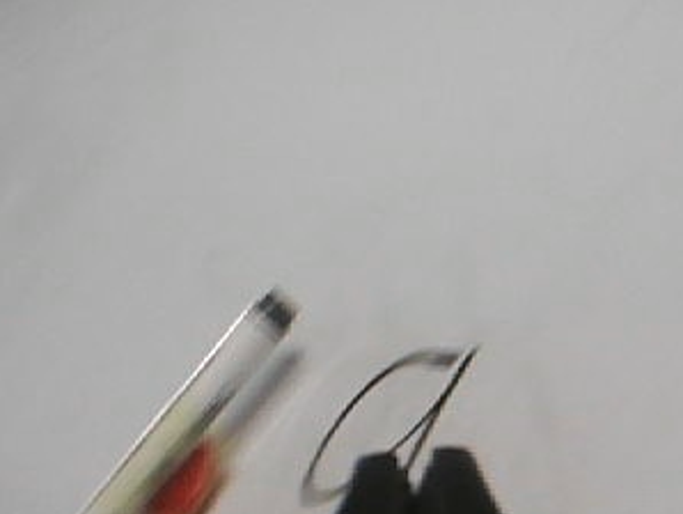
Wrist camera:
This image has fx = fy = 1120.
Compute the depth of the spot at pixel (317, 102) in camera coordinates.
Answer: 461 mm
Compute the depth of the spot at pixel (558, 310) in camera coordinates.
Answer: 324 mm
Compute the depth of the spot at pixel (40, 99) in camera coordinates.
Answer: 635 mm
